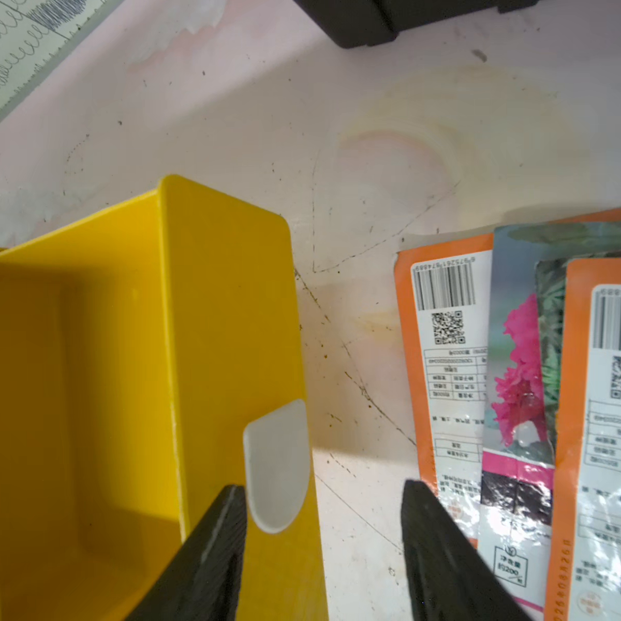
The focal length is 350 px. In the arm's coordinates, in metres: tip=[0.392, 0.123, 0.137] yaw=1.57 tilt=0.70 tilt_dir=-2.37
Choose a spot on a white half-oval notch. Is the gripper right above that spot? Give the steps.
White half-oval notch: at (275, 436)
Spot straight below the gripper: (426, 405)
Offset right in the image ~ -0.028 m
Offset up in the image ~ 0.008 m (measured parallel to the ground, though from here the point appears below the landing spot)
Image right, in the arm's axes = (cos(yaw), sin(yaw)) = (cos(1.57), sin(1.57)) = (0.001, 1.000)
Image up, in the arm's axes = (-sin(yaw), cos(yaw)) = (-1.000, 0.001)
Move = offset right * image right + offset up * image up = -0.028 * (0.001, 1.000) + 0.008 * (-1.000, 0.001) = (-0.008, -0.028) m
New position = tip + move = (0.392, 0.123) + (-0.008, -0.028) = (0.384, 0.095) m
Length of the move = sqrt((-0.008)**2 + (-0.028)**2) = 0.029 m
Lined up (within 0.02 m)? 0.029 >= 0.02, so no
